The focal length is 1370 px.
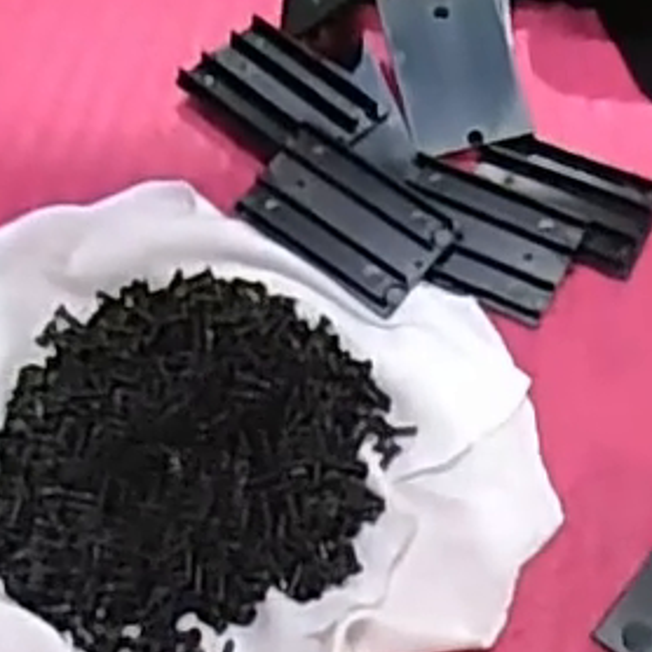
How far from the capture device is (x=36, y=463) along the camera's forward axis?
34.5 cm

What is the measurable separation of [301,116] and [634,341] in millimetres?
117

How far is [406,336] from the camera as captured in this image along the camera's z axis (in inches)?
14.59

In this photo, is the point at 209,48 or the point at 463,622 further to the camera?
the point at 209,48

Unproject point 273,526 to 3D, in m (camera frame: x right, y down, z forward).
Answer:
(-0.013, 0.049, 0.333)

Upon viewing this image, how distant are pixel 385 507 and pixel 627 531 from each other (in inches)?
2.45

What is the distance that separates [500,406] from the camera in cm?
35.9

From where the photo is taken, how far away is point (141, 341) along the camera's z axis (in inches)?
14.48

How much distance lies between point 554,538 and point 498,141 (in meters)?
0.125

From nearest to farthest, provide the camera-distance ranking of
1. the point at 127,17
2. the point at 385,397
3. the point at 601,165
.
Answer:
the point at 385,397, the point at 601,165, the point at 127,17

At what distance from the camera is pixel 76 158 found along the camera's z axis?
0.416 meters

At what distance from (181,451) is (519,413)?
0.290ft

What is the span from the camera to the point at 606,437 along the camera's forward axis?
35.4 cm

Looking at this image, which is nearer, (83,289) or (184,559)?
(184,559)

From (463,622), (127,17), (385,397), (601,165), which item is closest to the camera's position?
(463,622)

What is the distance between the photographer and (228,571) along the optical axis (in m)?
0.333

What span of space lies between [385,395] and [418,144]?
0.276ft

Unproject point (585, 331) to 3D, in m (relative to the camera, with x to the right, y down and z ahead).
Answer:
(0.071, 0.001, 0.372)

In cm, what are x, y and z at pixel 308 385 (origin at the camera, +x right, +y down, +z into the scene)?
(-0.4, 1.5, 35.0)

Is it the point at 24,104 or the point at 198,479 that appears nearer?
the point at 198,479

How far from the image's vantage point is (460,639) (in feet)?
1.052

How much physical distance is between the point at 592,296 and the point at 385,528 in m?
0.091

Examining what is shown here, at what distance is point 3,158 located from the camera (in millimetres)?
416
